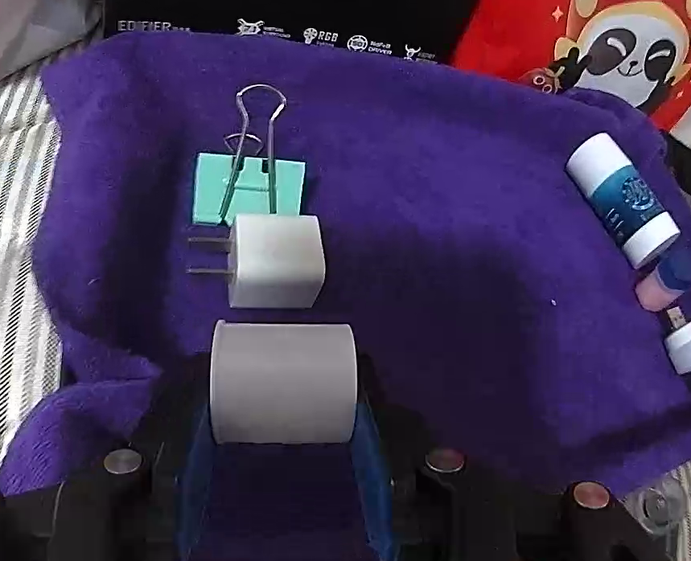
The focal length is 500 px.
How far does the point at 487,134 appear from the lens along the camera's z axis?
0.261m

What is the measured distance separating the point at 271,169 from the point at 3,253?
10.9cm

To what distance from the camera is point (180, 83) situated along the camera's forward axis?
7.61 inches

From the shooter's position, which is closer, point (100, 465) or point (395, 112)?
point (100, 465)

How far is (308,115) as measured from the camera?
0.223 metres

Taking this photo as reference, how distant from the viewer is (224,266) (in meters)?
0.175

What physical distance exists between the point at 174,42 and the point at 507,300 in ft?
0.607

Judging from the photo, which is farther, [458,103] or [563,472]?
[458,103]

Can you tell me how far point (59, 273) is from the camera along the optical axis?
118 millimetres

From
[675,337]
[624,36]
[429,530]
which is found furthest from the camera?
[624,36]

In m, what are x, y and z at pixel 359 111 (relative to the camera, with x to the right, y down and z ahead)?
(0.008, -0.082, 0.232)

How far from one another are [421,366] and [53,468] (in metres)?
0.128

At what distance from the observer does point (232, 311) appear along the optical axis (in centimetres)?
16.7

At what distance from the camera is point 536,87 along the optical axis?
0.283 metres

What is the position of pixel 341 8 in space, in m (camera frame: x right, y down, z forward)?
(0.001, -0.147, 0.239)

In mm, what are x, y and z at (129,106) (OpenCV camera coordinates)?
(-81, -66, 167)

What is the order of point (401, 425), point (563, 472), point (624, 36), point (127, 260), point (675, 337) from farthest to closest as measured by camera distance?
point (624, 36) > point (675, 337) > point (563, 472) > point (127, 260) > point (401, 425)

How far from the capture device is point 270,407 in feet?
0.330

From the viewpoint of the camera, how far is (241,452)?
5.63 inches

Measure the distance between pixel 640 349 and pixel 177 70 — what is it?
0.262 metres

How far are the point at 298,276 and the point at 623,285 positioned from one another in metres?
0.191

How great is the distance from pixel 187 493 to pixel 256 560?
64 millimetres
